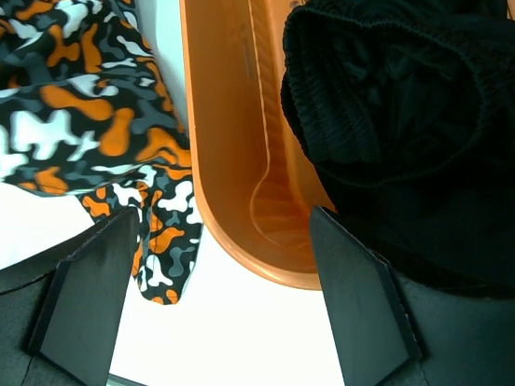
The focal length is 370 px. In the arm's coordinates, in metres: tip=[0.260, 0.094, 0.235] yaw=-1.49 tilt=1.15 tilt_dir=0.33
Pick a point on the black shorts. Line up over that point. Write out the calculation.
Black shorts: at (410, 98)
Going straight down, the gripper lands at: (341, 229)
Error right in the picture ≈ 0.071 m
Error up in the picture ≈ 0.085 m
Picture right, in the arm's axes = (cos(yaw), sin(yaw)) = (cos(-1.49), sin(-1.49)) = (0.081, -0.997)
Picture up, in the arm's axes = (-sin(yaw), cos(yaw)) = (0.997, 0.081)
Move = error right · picture right + error up · picture up = 0.071 · (0.081, -0.997) + 0.085 · (0.997, 0.081) = (0.090, -0.064) m
New position = tip + move = (0.260, 0.094) + (0.090, -0.064) = (0.350, 0.030) m
Distance to move = √(0.090² + (-0.064)²) = 0.110 m
Lined up before moving (within 0.02 m)? 0.110 ≥ 0.02, so no
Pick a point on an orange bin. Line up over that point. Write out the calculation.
Orange bin: at (223, 126)
Going straight down, the gripper lands at: (341, 229)
Error right in the picture ≈ -0.048 m
Error up in the picture ≈ 0.070 m
Picture right, in the arm's axes = (cos(yaw), sin(yaw)) = (cos(-1.49), sin(-1.49)) = (0.081, -0.997)
Picture up, in the arm's axes = (-sin(yaw), cos(yaw)) = (0.997, 0.081)
Move = error right · picture right + error up · picture up = -0.048 · (0.081, -0.997) + 0.070 · (0.997, 0.081) = (0.066, 0.054) m
New position = tip + move = (0.260, 0.094) + (0.066, 0.054) = (0.326, 0.148) m
Distance to move = √(0.066² + 0.054²) = 0.085 m
Lined up before moving (within 0.02 m)? 0.085 ≥ 0.02, so no
